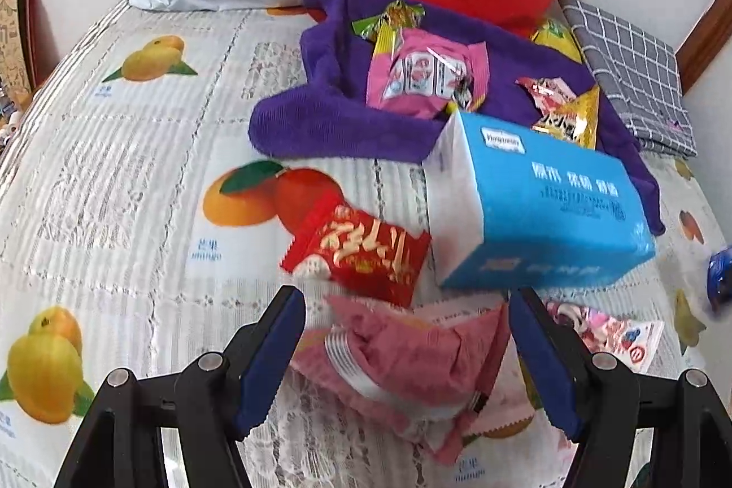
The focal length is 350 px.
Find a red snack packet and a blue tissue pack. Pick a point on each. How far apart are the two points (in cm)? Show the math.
Red snack packet: at (345, 246), depth ≈ 16.4 cm
Blue tissue pack: at (524, 208), depth ≈ 16.7 cm
Difference in the image plane ≈ 9.0 cm
Depth difference = 16.7 - 16.4 = 0.3 cm
Distance = √(difference in the image plane² + depth difference²) = √(9.0² + 0.3²) = 9.0 cm
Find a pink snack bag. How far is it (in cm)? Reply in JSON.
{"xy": [430, 70], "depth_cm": 21.5}
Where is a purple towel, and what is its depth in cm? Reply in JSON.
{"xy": [320, 118], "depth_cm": 19.3}
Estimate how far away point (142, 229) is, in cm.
14.7
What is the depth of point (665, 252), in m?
0.299
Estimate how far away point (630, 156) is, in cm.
32.1
